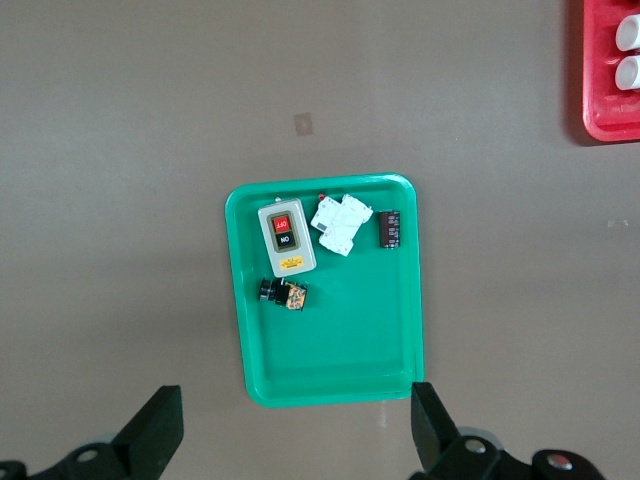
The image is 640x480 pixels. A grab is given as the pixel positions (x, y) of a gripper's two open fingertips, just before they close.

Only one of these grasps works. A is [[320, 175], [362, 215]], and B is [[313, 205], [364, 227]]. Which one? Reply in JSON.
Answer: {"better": "B", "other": "finger_hits_object"}

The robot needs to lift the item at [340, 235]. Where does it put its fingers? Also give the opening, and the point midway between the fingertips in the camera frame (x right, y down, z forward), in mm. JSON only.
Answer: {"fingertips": [[313, 196], [358, 241]], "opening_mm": 90, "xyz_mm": [18, -36, 555]}

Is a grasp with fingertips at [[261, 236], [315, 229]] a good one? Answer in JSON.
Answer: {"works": true}

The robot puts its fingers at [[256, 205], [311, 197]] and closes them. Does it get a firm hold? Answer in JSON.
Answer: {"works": false, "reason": "off_balance"}

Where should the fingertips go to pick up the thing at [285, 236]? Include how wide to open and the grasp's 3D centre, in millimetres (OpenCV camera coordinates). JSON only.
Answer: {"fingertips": [[261, 242], [316, 229]], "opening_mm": 80, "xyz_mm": [-48, -12, 544]}

